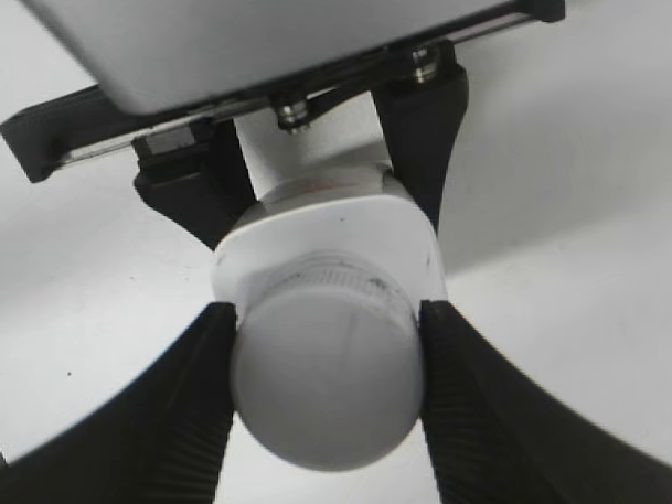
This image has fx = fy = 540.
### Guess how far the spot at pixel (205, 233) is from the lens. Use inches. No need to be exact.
6 inches

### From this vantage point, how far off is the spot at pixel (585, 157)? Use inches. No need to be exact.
8 inches

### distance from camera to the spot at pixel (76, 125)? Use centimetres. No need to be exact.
14 centimetres

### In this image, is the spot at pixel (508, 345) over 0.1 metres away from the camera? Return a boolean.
true

